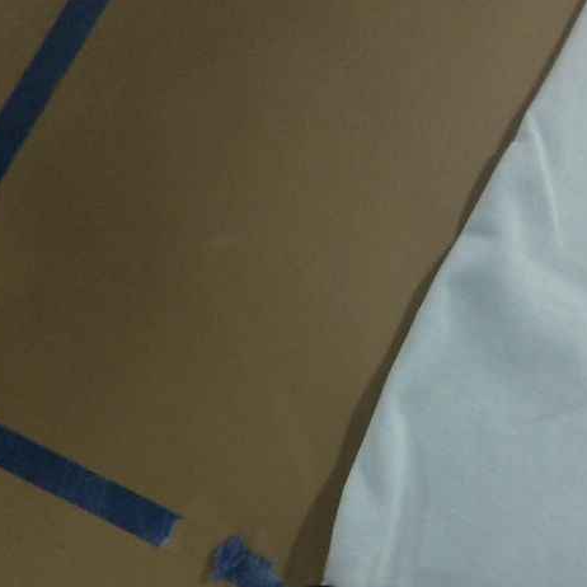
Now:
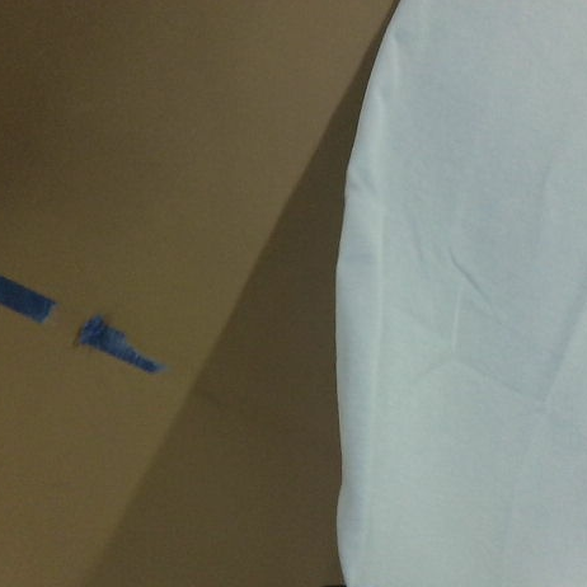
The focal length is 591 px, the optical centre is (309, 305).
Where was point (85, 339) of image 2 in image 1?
[220, 573]
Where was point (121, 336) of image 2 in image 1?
[267, 565]
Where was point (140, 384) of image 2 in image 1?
out of view
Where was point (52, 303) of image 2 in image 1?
[174, 517]
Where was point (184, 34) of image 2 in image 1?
[356, 145]
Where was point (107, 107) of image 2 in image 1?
[253, 246]
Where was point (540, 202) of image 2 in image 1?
out of view
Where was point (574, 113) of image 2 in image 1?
out of view
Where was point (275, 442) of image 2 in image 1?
out of view
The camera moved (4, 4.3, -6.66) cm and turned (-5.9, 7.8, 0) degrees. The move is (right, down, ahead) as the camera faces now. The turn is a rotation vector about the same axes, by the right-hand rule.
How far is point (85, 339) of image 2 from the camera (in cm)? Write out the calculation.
Same point in image 1: (220, 573)
Lens distortion: small
With the camera's turn undone = (220, 573) rotated by (5.9, -7.8, 0) degrees = (141, 509)
Parallax in y = 509 − 339 = 170 px
Pixels from centre = 509 − 305 = 204 px
Depth = (focal length × move down − pixels from centre × move ahead) / parallax = (591 × 4.3 − 204 × (-6.66)) / 170 = (2541.3 − (-1358.64)) / 170 = 3899.94 / 170 = 22.9 cm
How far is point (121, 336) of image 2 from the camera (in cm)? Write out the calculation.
Same point in image 1: (267, 565)
Lens distortion: small
With the camera's turn undone = (267, 565) rotated by (5.9, -7.8, 0) degrees = (188, 499)
Parallax in y = 499 − 336 = 163 px
Pixels from centre = 499 − 305 = 194 px
Depth = (focal length × move down − pixels from centre × move ahead) / parallax = (591 × 4.3 − 194 × (-6.66)) / 163 = (2541.3 − (-1292.04)) / 163 = 3833.34 / 163 = 23.5 cm
